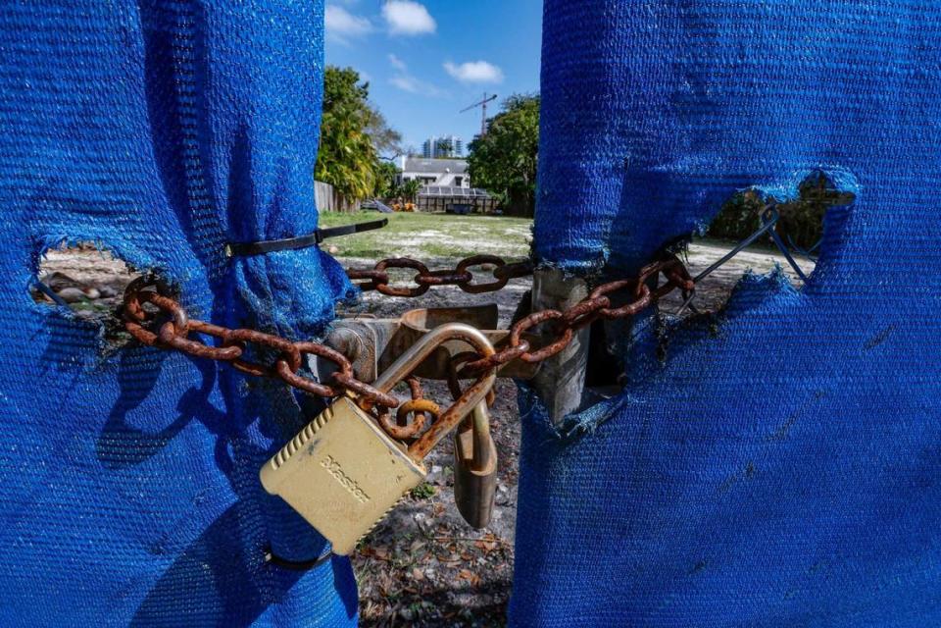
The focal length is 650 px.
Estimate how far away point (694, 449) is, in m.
0.351
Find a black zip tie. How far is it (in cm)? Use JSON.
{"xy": [300, 239], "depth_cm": 31.2}
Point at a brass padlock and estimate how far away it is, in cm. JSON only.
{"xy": [364, 453], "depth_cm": 28.7}
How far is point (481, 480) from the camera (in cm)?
33.9
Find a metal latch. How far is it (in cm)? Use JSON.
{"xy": [408, 334], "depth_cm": 32.5}
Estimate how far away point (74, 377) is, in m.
0.319
